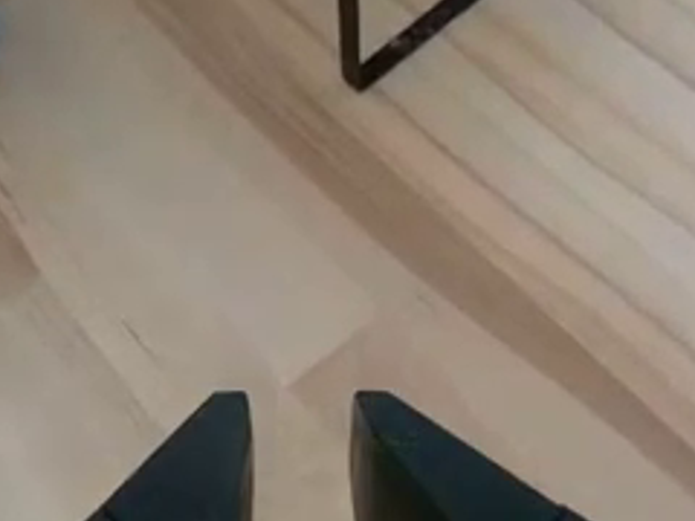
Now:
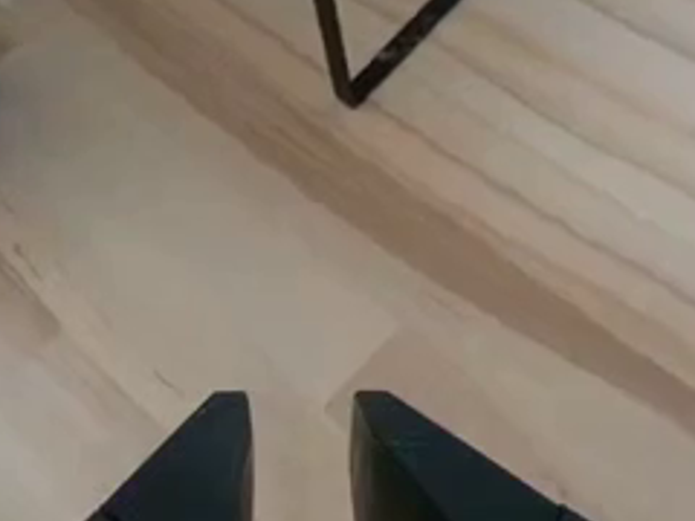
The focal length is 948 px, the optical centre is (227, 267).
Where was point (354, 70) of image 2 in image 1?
[365, 54]
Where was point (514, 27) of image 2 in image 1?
[526, 33]
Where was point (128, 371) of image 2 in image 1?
[100, 325]
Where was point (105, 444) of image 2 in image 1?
[68, 394]
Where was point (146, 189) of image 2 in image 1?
[140, 145]
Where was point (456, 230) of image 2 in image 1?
[445, 227]
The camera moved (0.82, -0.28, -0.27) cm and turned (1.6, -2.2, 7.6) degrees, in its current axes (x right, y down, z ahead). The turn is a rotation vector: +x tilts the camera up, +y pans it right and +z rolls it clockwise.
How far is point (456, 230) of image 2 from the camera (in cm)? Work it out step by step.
Match in image 1: (445, 227)
Lens distortion: small
With the camera's turn undone = (445, 227) rotated by (-1.6, 2.2, -7.6) degrees = (478, 222)
Shift in x = 478 - 456 = 22 px
Pixels from centre = 478 - 227 = 251 px
Depth = (focal length * move right - pixels from centre * move ahead) / shift = (948 * 0.82 - 251 * (-0.27)) / 22 = (777.36 - (-67.77)) / 22 = 845.13 / 22 = 38.4 cm
